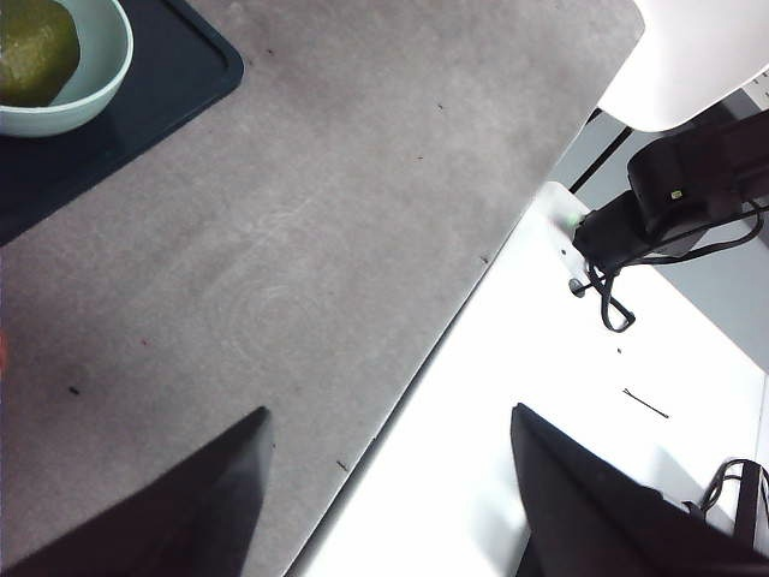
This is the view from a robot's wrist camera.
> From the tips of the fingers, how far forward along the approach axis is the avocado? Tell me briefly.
Roughly 22.8 centimeters.
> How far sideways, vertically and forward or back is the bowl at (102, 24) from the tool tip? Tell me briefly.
Travel 18.2 centimeters left, 10.6 centimeters up and 27.1 centimeters forward.
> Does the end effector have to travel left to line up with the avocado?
yes
